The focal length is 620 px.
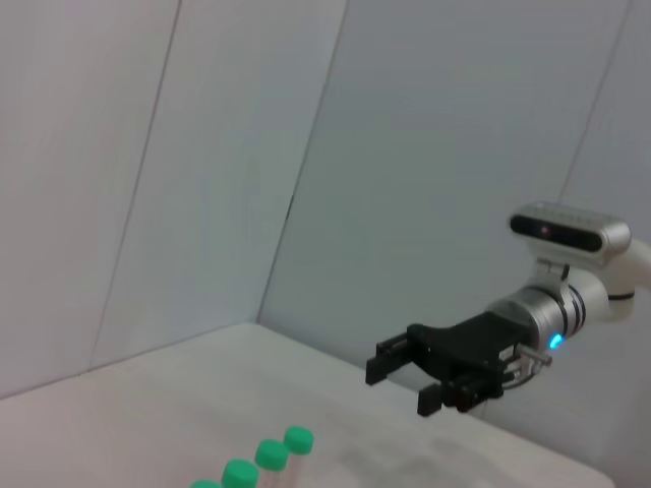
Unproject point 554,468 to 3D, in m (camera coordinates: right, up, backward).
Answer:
(0.306, -0.287, -0.811)

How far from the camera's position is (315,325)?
98.4cm

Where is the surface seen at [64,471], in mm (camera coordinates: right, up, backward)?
(-201, -178, -495)

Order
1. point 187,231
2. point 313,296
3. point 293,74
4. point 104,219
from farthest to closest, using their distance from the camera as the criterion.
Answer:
point 313,296 → point 293,74 → point 187,231 → point 104,219

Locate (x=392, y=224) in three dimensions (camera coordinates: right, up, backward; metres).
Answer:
(0.111, 0.034, -0.940)

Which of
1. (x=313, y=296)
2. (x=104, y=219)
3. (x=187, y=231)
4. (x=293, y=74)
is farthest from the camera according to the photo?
(x=313, y=296)

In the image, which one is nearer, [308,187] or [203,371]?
[203,371]

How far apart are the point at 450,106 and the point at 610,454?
21.10 inches

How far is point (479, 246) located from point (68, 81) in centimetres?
60.1

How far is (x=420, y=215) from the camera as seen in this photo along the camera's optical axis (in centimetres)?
92.7

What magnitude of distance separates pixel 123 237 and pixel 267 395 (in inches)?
10.26

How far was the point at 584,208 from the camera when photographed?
33.78 inches

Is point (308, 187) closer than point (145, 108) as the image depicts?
No

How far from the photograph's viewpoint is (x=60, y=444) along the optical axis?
1.725ft

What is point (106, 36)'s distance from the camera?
537mm

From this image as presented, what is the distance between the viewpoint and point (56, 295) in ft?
1.899

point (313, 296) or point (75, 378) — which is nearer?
point (75, 378)

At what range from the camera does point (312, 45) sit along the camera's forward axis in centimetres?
88.0

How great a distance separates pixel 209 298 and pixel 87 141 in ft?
1.102

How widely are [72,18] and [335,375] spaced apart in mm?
578

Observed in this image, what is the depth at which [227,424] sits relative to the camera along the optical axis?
65.2 cm

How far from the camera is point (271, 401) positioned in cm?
74.2

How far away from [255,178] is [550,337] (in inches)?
17.99
